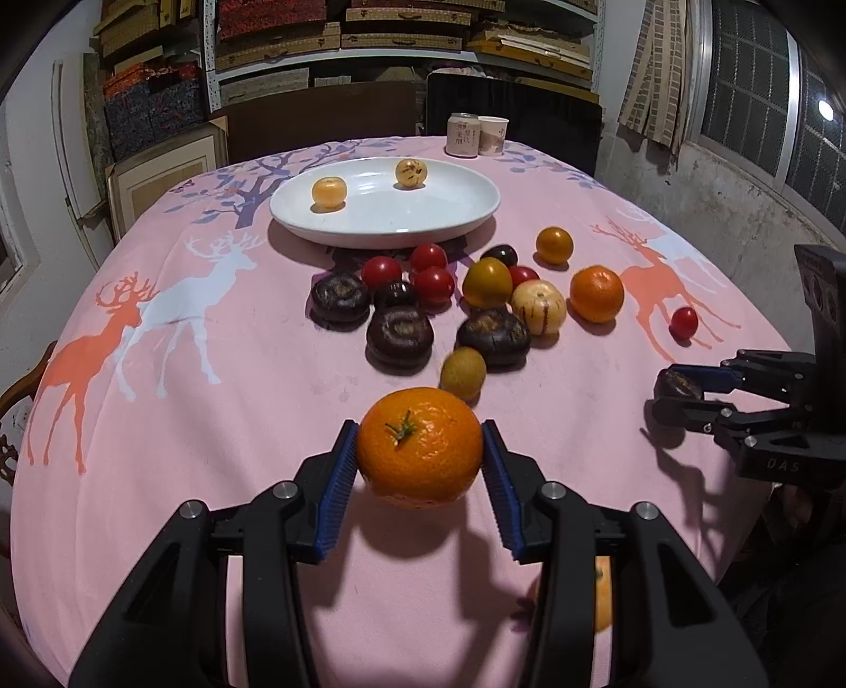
### i need to know: does the mandarin go farther from the camera or closer to the camera when it's moved to the white oval plate located at (450,212)?
farther

### On the screen, to get to the white oval plate located at (450,212), which vertical direction does the mandarin need to take?
up

### Is the mandarin thinner than 0.07 m in width? (Y/N)
Y

